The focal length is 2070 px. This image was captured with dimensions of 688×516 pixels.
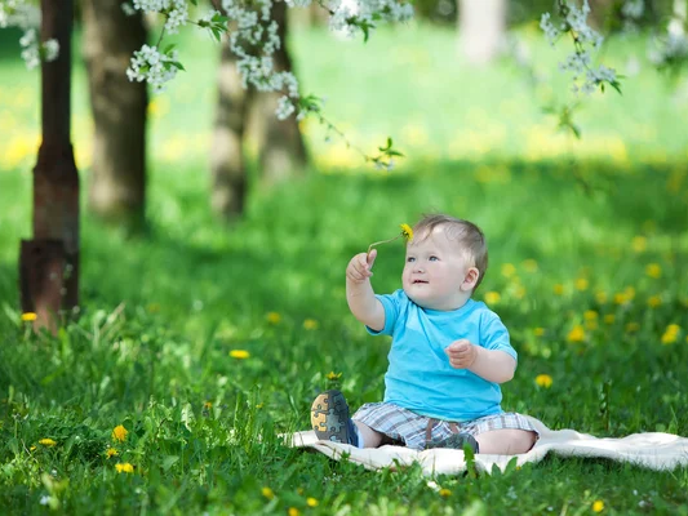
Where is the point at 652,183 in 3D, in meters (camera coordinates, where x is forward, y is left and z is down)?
(20.31, -3.03, -0.73)

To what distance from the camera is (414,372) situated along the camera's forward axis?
723cm

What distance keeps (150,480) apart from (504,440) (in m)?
1.42

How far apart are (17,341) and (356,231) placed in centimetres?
789

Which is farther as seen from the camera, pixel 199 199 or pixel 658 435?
pixel 199 199

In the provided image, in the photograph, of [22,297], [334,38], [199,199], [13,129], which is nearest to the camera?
[22,297]

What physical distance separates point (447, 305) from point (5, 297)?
4.51m

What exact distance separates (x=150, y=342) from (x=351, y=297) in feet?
8.82

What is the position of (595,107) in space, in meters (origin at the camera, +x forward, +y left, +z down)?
(31.09, -3.78, -2.26)

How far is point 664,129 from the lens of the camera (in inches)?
1117

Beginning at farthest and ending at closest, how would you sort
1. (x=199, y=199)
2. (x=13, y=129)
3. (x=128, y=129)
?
(x=13, y=129) > (x=199, y=199) > (x=128, y=129)

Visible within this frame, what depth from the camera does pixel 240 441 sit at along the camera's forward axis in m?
6.74

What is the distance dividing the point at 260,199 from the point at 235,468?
41.0 ft

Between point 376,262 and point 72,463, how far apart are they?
8712 mm

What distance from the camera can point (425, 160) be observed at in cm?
2366

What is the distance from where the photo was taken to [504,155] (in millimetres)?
24511

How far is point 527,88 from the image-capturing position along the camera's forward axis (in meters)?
33.0

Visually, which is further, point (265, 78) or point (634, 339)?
point (634, 339)

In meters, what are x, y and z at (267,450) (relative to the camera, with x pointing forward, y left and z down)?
(6.72, 0.25, 0.63)

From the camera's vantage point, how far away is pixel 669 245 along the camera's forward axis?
16.3 metres

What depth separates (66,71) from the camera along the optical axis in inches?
370

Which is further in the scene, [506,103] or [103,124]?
[506,103]

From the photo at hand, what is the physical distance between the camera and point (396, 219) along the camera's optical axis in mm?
17623
